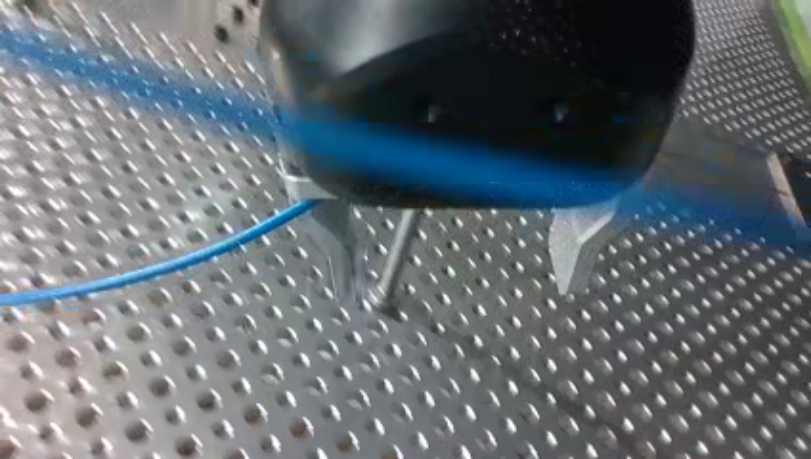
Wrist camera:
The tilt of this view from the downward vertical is 44 degrees.
